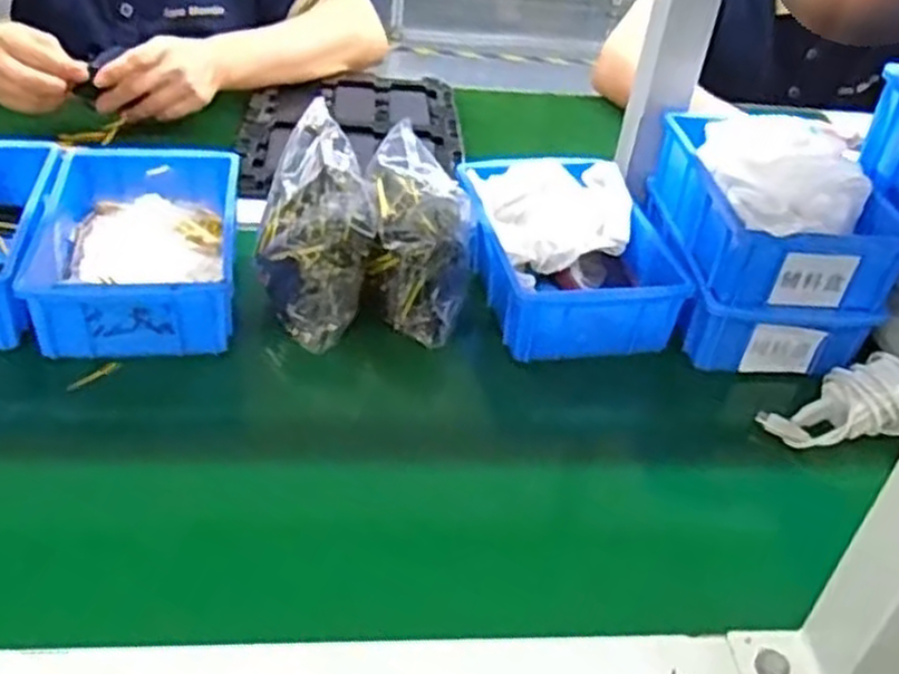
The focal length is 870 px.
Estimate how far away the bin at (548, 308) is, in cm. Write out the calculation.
Edge pixels: (479, 275), (687, 275)
True size ≈ 16.4 cm
Apparent size = 687 - 479 = 208 px
Distance = focal length × true size / apparent size = 870 × 16.4 / 208 = 68.6 cm
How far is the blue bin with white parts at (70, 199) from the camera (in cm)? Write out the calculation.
Edge pixels: (12, 285), (235, 284)
True size ≈ 16.6 cm
Apparent size = √((235 - 12)² + (285 - 284)²) = 223 px
Distance = focal length × true size / apparent size = 870 × 16.6 / 223 = 64.8 cm
